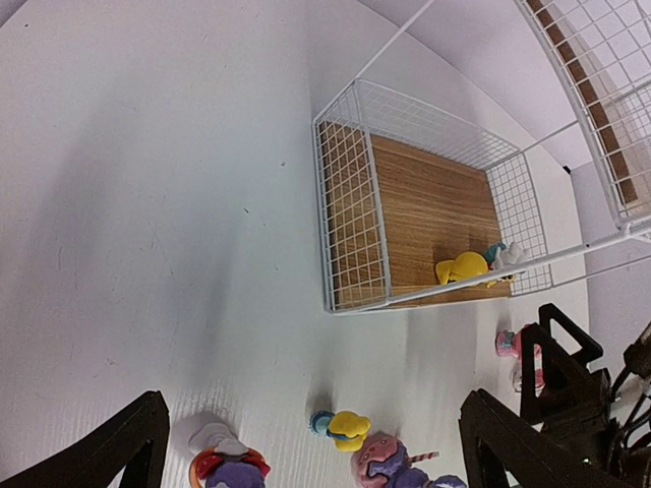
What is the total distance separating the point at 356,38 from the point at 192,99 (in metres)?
0.276

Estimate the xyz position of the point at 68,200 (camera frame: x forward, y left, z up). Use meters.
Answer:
(0.217, 0.189, 0.028)

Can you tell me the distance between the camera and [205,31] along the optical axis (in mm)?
318

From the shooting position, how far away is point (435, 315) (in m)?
0.362

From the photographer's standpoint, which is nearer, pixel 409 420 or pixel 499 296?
pixel 409 420

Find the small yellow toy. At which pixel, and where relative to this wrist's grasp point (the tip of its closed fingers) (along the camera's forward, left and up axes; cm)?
[346,429], offset (13.5, -2.3, -8.9)

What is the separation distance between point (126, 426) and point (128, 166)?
0.759ft

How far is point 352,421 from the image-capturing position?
0.233m

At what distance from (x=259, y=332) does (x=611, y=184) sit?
251mm

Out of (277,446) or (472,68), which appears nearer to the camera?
(277,446)

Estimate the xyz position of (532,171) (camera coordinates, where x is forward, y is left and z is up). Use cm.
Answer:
(61.1, -44.8, 13.8)

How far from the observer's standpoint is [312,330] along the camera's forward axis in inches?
11.33

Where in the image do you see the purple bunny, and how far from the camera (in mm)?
[392,462], 257 mm

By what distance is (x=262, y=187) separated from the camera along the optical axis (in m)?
0.302

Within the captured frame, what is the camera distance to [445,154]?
0.448m

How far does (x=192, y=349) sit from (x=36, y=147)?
0.682ft

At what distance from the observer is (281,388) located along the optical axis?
10.25 inches

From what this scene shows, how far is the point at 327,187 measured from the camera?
12.90 inches

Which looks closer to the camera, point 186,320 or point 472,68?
point 186,320
